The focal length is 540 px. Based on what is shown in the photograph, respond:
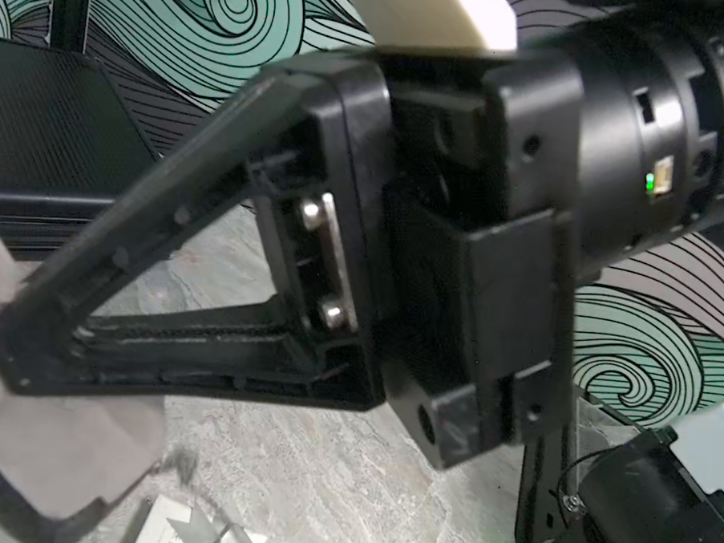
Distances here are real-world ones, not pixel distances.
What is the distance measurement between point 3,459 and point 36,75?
22.86 inches

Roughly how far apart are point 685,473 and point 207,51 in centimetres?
64.8

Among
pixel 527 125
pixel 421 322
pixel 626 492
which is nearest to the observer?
pixel 527 125

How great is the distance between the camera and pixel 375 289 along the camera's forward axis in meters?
0.11

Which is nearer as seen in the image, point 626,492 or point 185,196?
point 185,196

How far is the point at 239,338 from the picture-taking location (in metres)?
0.12

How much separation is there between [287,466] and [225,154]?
1.131 ft

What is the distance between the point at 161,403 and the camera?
0.417 feet

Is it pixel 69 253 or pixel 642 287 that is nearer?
pixel 69 253

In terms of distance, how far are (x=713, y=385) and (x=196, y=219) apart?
0.70 meters

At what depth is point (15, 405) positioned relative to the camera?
0.11 meters

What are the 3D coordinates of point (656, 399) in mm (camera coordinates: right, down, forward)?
(359, 148, 659)

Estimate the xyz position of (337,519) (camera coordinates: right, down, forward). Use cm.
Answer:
(-1.8, 17.2, 38.2)

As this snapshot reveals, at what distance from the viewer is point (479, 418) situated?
0.10 m

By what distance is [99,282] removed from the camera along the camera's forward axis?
0.10 m

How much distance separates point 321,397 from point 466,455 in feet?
0.11

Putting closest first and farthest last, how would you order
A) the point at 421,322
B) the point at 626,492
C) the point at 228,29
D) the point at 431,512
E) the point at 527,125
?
the point at 527,125 → the point at 421,322 → the point at 626,492 → the point at 431,512 → the point at 228,29

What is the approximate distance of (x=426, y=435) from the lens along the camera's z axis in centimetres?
10.6

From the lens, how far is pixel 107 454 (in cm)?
12.0

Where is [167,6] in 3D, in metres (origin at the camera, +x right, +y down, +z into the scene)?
(-0.238, -0.299, 0.688)

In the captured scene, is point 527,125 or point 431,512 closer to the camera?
point 527,125

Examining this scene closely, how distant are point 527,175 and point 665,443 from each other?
1.105ft

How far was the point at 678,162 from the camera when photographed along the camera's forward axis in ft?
0.38
